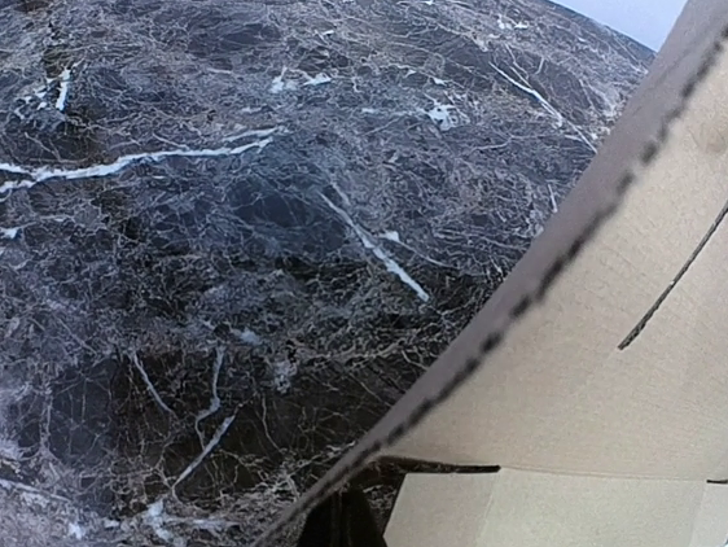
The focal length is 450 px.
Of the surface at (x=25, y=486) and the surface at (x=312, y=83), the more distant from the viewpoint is the surface at (x=312, y=83).
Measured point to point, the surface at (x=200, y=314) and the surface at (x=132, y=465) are eight centimetres apart.
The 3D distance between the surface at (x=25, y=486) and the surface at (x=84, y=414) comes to five centimetres.
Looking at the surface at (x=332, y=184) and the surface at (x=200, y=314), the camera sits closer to the surface at (x=200, y=314).
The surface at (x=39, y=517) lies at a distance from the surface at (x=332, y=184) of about twenty-four centimetres.
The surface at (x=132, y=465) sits seventeen centimetres from the camera.
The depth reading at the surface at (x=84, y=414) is eighteen centimetres.
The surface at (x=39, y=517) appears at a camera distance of fifteen centimetres.
